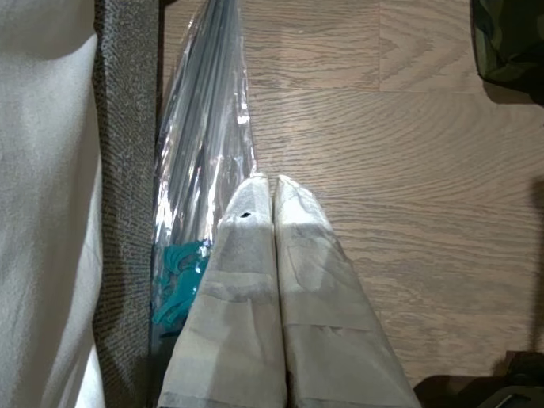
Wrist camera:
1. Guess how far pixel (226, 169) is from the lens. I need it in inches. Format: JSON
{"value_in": 23.0}
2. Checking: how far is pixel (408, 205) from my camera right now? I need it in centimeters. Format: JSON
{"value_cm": 62.4}
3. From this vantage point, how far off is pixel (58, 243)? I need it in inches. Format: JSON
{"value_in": 7.9}
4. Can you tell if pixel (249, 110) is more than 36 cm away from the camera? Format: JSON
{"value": true}
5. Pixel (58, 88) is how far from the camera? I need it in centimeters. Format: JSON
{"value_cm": 21.8}
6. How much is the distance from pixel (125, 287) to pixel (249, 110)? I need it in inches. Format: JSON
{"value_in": 12.4}
